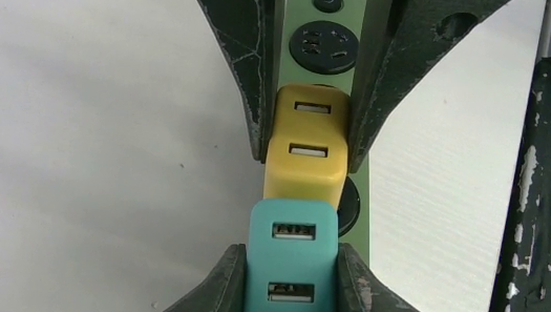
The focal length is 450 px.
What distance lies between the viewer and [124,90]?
25.0cm

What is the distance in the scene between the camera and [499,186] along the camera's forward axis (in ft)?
0.834

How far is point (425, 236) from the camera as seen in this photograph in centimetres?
23.3

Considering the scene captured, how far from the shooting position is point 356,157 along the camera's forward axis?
0.147m

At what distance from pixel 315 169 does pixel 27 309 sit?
14.3cm

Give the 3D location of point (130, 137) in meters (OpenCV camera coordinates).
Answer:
(-0.074, -0.009, 0.237)

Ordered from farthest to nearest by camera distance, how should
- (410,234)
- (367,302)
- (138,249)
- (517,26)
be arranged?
1. (517,26)
2. (410,234)
3. (138,249)
4. (367,302)

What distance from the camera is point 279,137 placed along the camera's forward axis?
144mm

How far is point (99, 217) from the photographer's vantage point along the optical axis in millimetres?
215

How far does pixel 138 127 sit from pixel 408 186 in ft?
0.485

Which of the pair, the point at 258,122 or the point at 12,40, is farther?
the point at 12,40

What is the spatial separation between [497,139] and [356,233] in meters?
0.145

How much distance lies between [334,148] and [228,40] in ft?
0.165

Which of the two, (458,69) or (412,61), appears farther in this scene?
(458,69)

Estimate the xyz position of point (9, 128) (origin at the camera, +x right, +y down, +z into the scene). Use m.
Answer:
(-0.131, -0.013, 0.231)

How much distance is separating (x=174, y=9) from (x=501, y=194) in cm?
22.0

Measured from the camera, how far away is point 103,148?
232 mm

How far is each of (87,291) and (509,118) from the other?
257 millimetres

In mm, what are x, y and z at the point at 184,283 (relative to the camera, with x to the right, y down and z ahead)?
(-42, 58, 206)

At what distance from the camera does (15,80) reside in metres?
0.244

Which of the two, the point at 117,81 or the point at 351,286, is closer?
the point at 351,286

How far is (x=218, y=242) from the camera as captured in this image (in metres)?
0.217

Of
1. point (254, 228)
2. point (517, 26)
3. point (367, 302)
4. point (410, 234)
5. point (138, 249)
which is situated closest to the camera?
point (367, 302)
